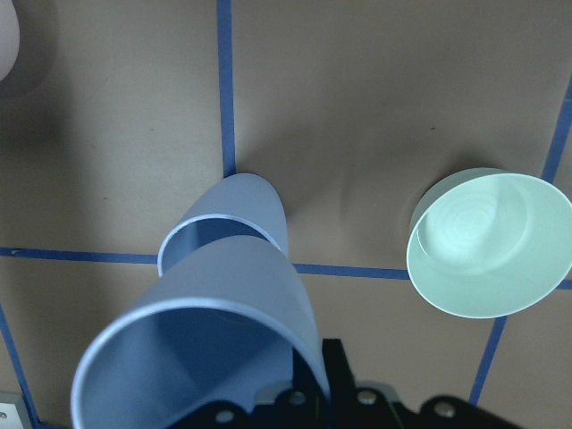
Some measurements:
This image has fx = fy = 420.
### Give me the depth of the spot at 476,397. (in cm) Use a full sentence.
The spot at 476,397 has a depth from the camera of 41.9 centimetres.

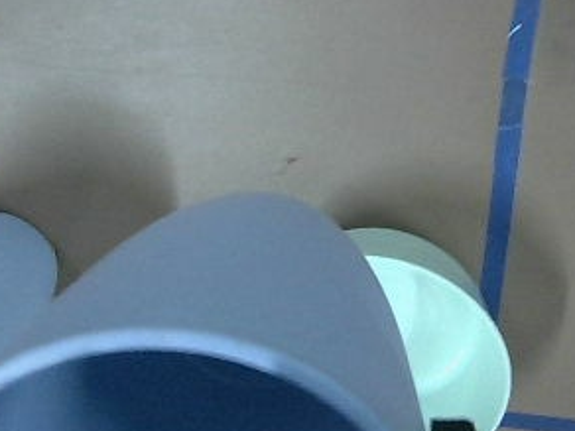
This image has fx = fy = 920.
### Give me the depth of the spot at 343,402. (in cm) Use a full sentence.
The spot at 343,402 has a depth from the camera of 12.4 centimetres.

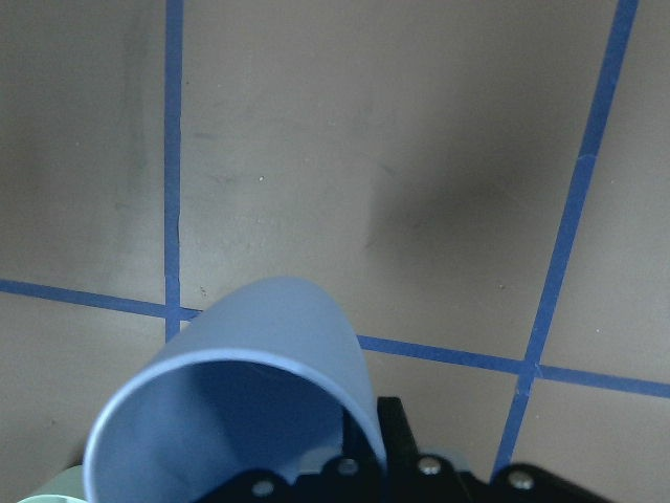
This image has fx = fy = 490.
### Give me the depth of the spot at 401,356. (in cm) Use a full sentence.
The spot at 401,356 has a depth from the camera of 31.9 centimetres.

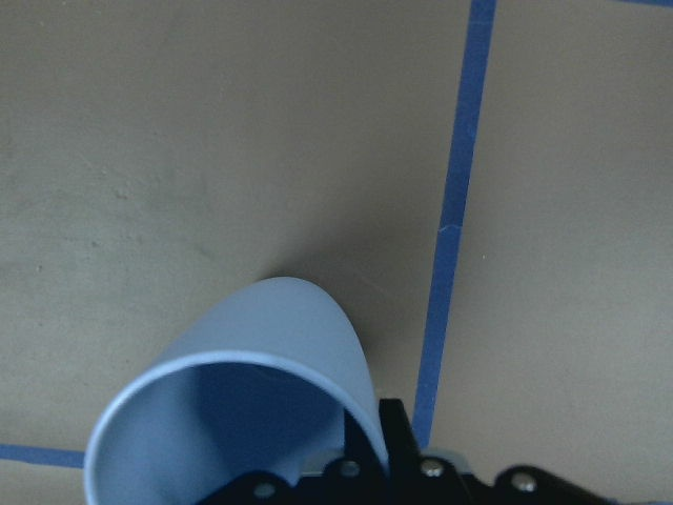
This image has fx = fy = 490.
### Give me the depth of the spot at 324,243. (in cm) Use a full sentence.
The spot at 324,243 has a depth from the camera of 21.7 centimetres.

